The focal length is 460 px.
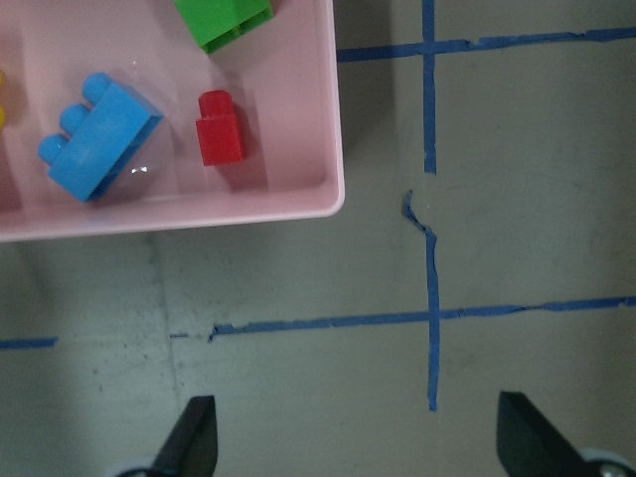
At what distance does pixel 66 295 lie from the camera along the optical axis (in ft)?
1.415

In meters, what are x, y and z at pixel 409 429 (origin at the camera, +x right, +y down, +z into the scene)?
(0.090, 0.192, 0.463)

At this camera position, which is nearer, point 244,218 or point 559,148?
point 244,218

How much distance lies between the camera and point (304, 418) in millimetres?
460

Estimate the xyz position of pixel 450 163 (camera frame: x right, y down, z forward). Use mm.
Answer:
(114, -66, 404)

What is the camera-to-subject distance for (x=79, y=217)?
0.354 m

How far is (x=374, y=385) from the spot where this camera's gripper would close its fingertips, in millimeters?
307

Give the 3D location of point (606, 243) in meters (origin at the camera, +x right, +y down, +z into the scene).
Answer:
(0.261, 0.005, 0.420)

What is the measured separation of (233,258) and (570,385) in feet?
1.149

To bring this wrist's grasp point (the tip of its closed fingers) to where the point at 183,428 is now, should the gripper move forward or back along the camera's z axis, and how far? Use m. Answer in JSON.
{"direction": "back", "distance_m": 0.036}

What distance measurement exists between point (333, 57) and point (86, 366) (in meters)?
0.369

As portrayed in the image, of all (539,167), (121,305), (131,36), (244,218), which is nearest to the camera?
(244,218)

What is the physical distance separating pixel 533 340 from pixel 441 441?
0.137 m

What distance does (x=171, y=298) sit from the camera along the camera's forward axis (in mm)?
432

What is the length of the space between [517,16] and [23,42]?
40.7 centimetres

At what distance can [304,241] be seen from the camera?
420 millimetres

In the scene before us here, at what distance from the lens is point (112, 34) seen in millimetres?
377

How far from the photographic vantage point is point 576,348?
44.3cm

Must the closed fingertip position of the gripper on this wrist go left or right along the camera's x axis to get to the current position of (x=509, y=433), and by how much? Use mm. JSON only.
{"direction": "right", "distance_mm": 44}

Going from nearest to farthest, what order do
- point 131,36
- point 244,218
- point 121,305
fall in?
1. point 244,218
2. point 131,36
3. point 121,305

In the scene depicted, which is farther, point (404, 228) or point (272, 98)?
point (404, 228)

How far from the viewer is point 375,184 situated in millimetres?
408

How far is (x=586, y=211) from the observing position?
413 millimetres

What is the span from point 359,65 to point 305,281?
19.5cm

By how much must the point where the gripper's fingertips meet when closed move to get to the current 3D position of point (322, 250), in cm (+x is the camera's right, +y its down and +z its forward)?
(-1.0, -4.6, 26.1)

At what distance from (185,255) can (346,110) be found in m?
0.194

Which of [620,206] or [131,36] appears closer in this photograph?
[131,36]
